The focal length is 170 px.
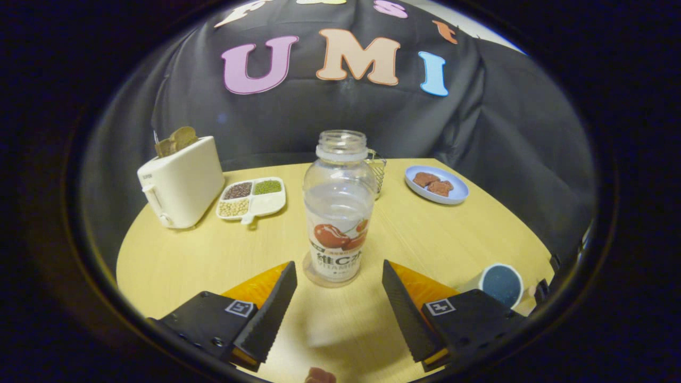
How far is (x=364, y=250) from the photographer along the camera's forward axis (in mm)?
253

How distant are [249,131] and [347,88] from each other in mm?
400

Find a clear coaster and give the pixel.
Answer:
(309, 271)

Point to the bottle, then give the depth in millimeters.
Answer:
(339, 213), 125 millimeters

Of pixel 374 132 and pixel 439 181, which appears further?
pixel 374 132

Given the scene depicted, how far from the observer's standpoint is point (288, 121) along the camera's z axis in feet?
1.77

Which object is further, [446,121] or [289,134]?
[446,121]

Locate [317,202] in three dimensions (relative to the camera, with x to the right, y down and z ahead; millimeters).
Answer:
(-20, 4, 124)

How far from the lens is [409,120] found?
25.30 inches

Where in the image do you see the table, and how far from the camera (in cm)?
[425,234], 29.2 cm

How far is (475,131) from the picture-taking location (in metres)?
0.72

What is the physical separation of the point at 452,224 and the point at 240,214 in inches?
16.87

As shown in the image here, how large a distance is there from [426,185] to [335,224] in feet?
1.30

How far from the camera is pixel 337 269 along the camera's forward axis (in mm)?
172

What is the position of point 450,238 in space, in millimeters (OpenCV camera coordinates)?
(201, 87, 283)

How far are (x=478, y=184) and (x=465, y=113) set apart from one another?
0.48 meters

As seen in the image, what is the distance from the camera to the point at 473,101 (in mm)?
615

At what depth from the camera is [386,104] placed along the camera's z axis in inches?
23.01

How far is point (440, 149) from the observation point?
0.75 meters

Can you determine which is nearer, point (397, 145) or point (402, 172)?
point (402, 172)
